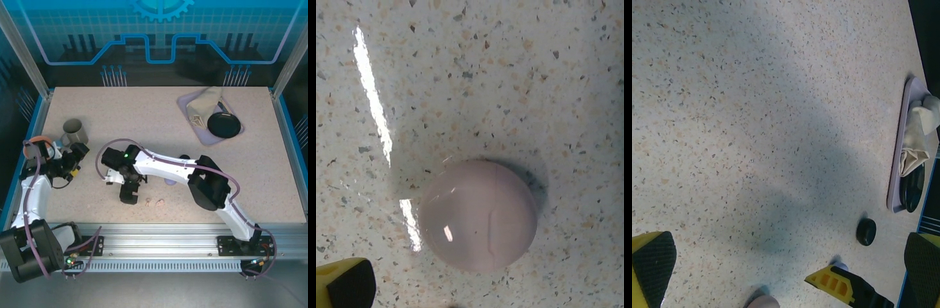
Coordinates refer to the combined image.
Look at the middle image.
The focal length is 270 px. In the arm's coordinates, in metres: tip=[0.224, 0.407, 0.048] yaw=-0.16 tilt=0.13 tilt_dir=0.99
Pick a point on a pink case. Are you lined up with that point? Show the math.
Pink case: pixel (480, 223)
Where the gripper would land: (502, 238)
Error right in the picture ≈ -0.008 m
Error up in the picture ≈ 0.007 m
Picture right, in the arm's axes = (cos(yaw), sin(yaw)) = (cos(-0.16), sin(-0.16)) = (0.987, -0.159)
Picture up, in the arm's axes = (-sin(yaw), cos(yaw)) = (0.159, 0.987)
Move = error right · picture right + error up · picture up = -0.008 · (0.987, -0.159) + 0.007 · (0.159, 0.987) = (-0.007, 0.008) m
Goal = tip + move = (0.224, 0.407) + (-0.007, 0.008) = (0.217, 0.415) m
Length of the move = √((-0.007)² + 0.008²) = 0.011 m
Lined up (within 0.02 m)? 0.011 < 0.02, so yes
